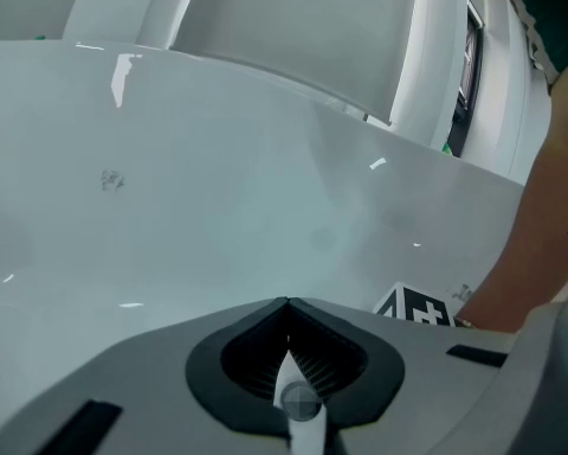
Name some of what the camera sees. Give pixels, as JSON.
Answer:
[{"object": "bare tub wall", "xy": [201, 194]}]

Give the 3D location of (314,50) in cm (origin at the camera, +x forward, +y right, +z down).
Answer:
(36.5, 8.5, -49.6)

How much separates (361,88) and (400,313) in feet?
2.065

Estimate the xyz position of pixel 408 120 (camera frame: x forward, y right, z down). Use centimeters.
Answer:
(48.3, 43.7, -36.8)

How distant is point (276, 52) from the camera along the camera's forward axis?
34.9cm

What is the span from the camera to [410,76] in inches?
17.19

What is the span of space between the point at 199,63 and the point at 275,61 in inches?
11.51

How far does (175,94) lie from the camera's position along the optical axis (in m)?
0.192

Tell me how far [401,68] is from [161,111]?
79.2 cm

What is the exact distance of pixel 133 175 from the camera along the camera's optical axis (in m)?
0.211

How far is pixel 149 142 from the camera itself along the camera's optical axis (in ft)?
0.682

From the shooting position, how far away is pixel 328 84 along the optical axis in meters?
0.422

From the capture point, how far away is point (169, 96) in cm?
19.1

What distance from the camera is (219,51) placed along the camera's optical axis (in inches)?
12.30
